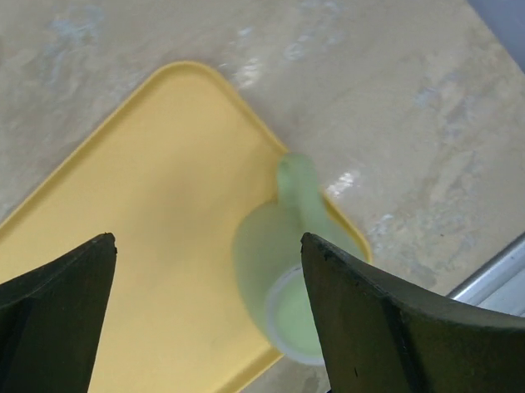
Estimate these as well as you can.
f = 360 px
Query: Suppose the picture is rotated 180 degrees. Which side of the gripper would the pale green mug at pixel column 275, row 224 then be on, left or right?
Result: Left
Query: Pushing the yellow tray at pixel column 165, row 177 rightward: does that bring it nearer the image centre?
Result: Yes
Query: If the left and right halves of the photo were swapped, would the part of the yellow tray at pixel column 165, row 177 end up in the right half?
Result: Yes
